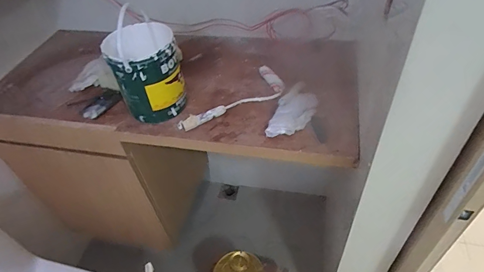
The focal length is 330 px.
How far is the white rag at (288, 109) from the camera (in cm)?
81.8
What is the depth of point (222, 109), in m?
0.862
